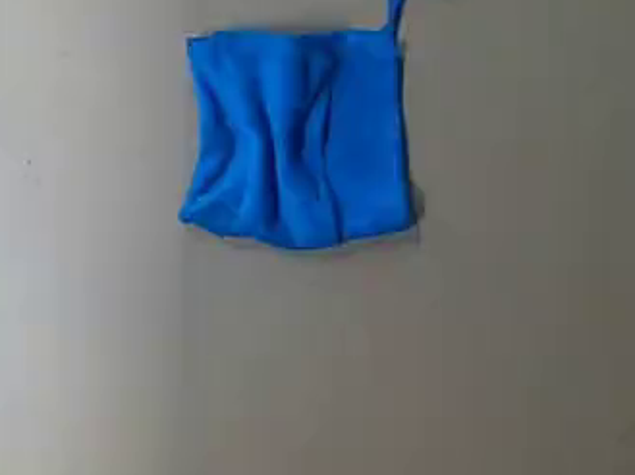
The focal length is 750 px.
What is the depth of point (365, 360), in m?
0.566
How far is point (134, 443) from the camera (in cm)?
58.9
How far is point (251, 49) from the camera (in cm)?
50.0
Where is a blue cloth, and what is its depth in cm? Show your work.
Pixel: (300, 168)
Opposite edges: (200, 109), (400, 102)
Size in pixels = sqrt((400 - 200)^2 + (109 - 102)^2) = 200 px
Real size ≈ 14.0 cm
Depth = focal length * real size / size in pixels = 750 * 14.0 / 200 = 52.5 cm
